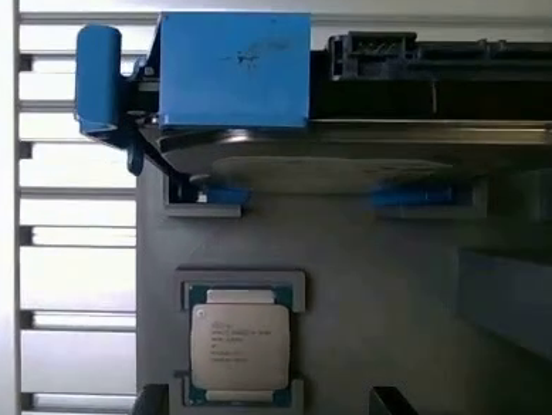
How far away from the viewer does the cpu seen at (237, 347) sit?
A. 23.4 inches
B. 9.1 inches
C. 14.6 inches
B.
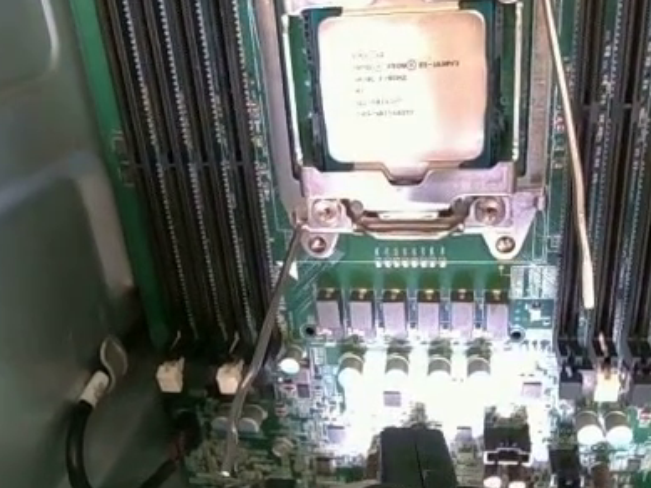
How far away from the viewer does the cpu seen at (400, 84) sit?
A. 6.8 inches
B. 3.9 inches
A.
